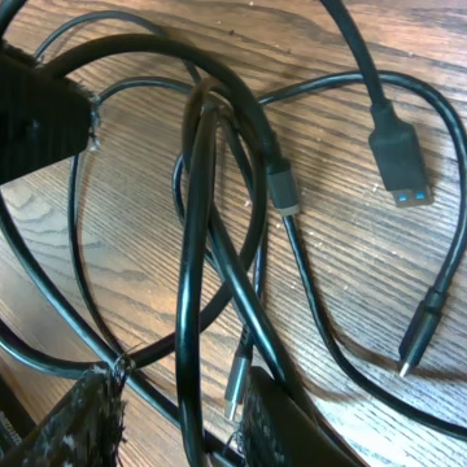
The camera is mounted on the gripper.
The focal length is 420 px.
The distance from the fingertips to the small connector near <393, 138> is 4.1 inches.
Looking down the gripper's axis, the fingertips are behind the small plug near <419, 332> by 2.2 inches.
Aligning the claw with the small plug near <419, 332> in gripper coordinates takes 3.4 inches to the right and 1.1 inches down.
